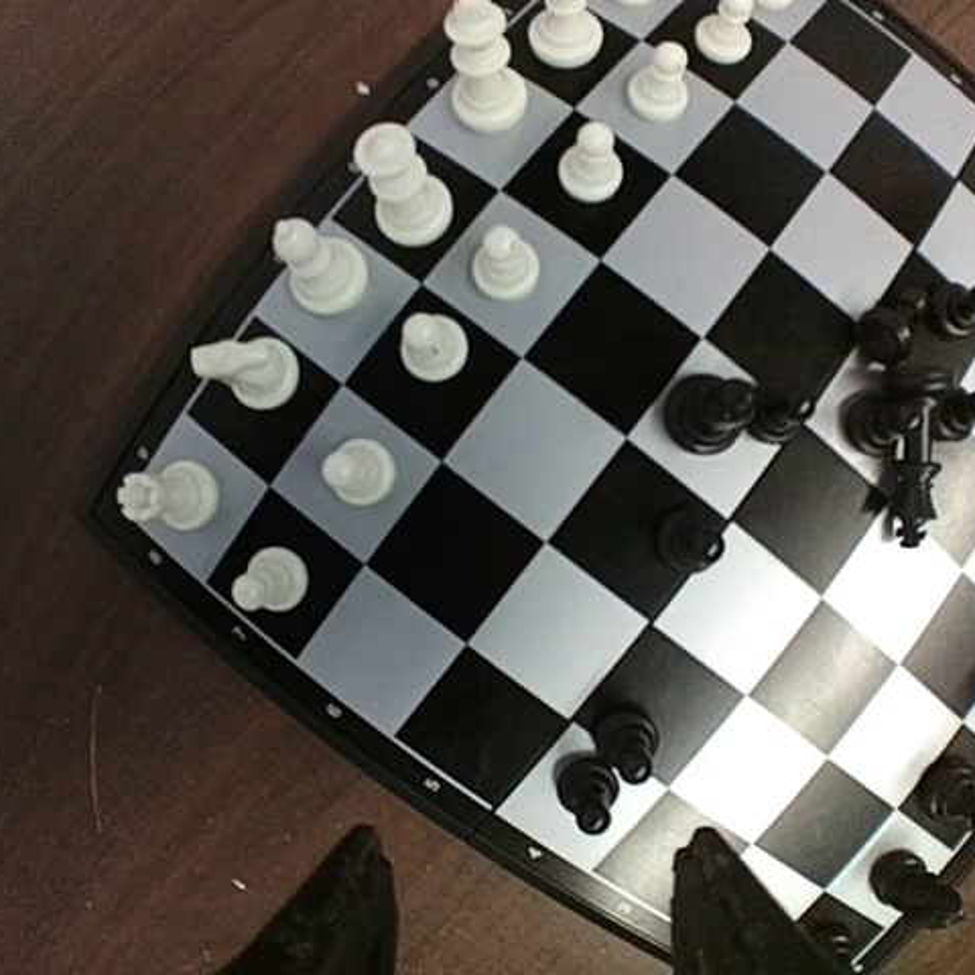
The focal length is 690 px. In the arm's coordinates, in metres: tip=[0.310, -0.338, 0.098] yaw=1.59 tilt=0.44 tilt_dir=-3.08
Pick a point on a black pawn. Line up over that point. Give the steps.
Black pawn: at (902, 882)
Spot straight below the gripper: (539, 725)
Error right in the picture ≈ 0.104 m
Error up in the picture ≈ -0.052 m
Picture right, in the arm's axes = (cos(yaw), sin(yaw)) = (cos(1.59), sin(1.59)) = (-0.019, 1.000)
Picture up, in the arm's axes = (-sin(yaw), cos(yaw)) = (-1.000, -0.019)
Move = error right · picture right + error up · picture up = 0.104 · (-0.019, 1.000) + (-0.052) · (-1.000, -0.019) = (0.050, 0.105) m
New position = tip + move = (0.310, -0.338) + (0.050, 0.105) = (0.360, -0.233) m
Length of the move = √(0.050² + 0.105²) = 0.116 m
Lined up already (within 0.02 m)? 0.116 ≥ 0.02, so no
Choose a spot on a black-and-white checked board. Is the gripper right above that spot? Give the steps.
Black-and-white checked board: at (492, 604)
Spot straight below the gripper: (539, 725)
Error right in the picture ≈ -0.011 m
Error up in the picture ≈ 0.031 m
Picture right, in the arm's axes = (cos(yaw), sin(yaw)) = (cos(1.59), sin(1.59)) = (-0.019, 1.000)
Picture up, in the arm's axes = (-sin(yaw), cos(yaw)) = (-1.000, -0.019)
Move = error right · picture right + error up · picture up = -0.011 · (-0.019, 1.000) + 0.031 · (-1.000, -0.019) = (-0.031, -0.012) m
New position = tip + move = (0.310, -0.338) + (-0.031, -0.012) = (0.279, -0.350) m
Length of the move = √((-0.031)² + (-0.012)²) = 0.033 m
Lined up (within 0.02 m)? 0.033 ≥ 0.02, so no
